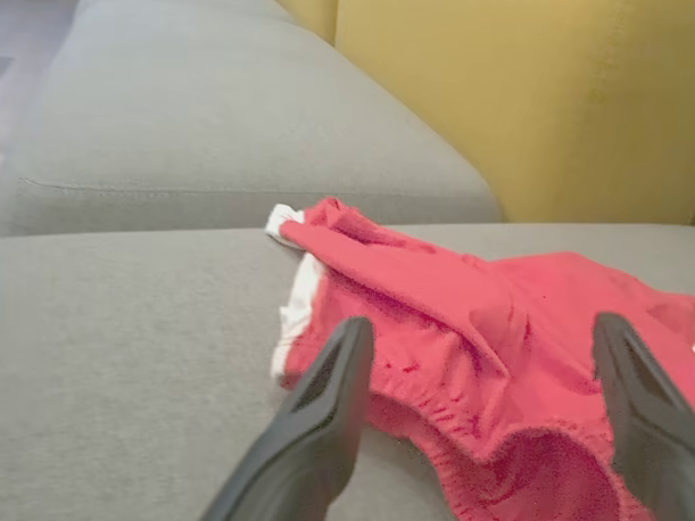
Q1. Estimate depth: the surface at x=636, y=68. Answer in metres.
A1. It's roughly 0.588 m from the lens.

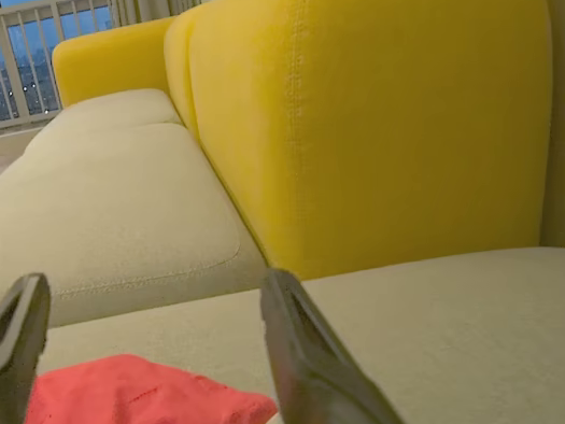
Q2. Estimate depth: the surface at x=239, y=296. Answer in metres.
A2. It's roughly 0.498 m from the lens.

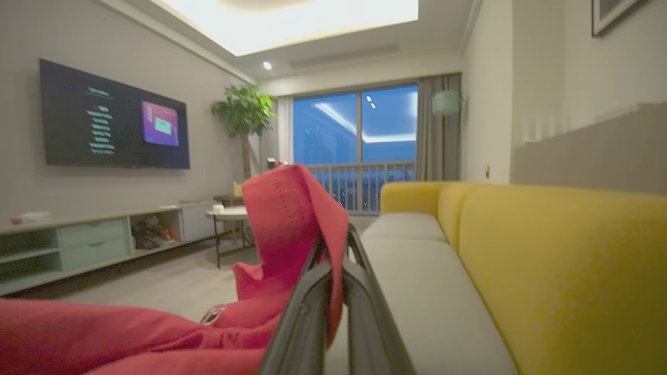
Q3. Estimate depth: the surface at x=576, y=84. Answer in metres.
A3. It's roughly 1.233 m from the lens.

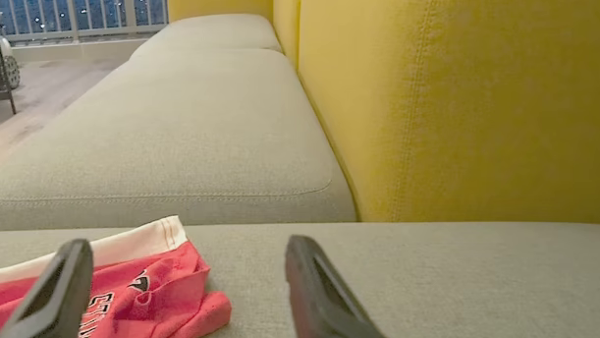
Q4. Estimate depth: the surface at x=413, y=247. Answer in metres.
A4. It's roughly 0.443 m from the lens.

